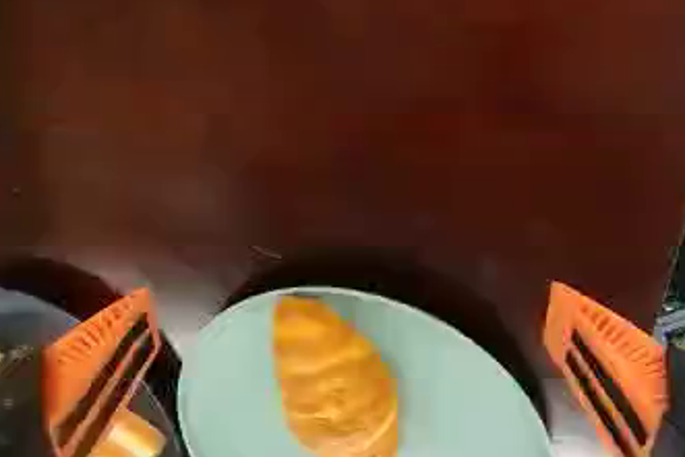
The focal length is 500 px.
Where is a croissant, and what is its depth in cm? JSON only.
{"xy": [336, 393], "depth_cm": 27.4}
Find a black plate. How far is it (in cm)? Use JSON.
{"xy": [1, 321], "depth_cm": 38.4}
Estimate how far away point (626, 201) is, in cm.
23.8
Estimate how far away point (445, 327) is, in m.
0.271
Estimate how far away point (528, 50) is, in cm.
22.8
